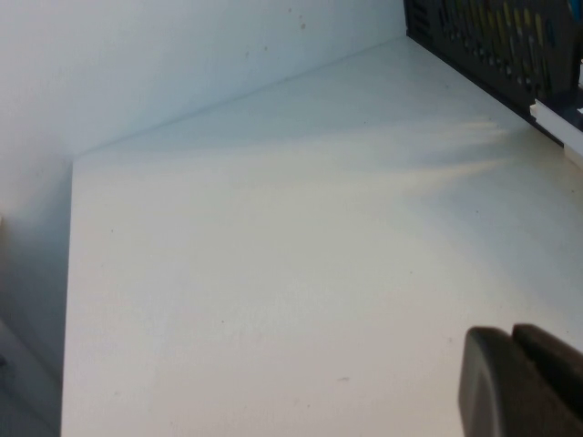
Prompt: From the camera, how far is the point at (338, 80)?
Response: approx. 564 millimetres

Prompt: Looking at this photo, what's the depth of the stand @ (482, 45)?
Response: approx. 460 millimetres

Prompt: Hey, which is nearer the camera, the point at (186, 276) or the point at (116, 159)?
Response: the point at (186, 276)

Prompt: Estimate how far from the lens the point at (491, 404) is.
Response: approx. 91 millimetres

Prompt: For the log: distance between the point at (512, 221) and the stand @ (482, 45)?
Response: approx. 179 millimetres

